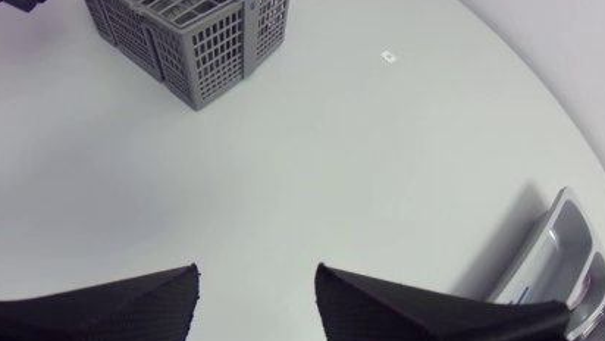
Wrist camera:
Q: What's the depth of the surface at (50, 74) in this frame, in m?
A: about 0.331 metres
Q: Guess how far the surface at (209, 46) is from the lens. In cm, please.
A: about 27.0 centimetres
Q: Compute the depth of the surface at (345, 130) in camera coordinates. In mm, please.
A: about 350 millimetres
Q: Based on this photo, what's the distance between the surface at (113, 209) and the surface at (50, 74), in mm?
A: about 227 millimetres
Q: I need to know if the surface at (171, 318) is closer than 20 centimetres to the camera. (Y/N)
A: Y
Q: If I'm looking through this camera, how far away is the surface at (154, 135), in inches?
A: about 12.4 inches
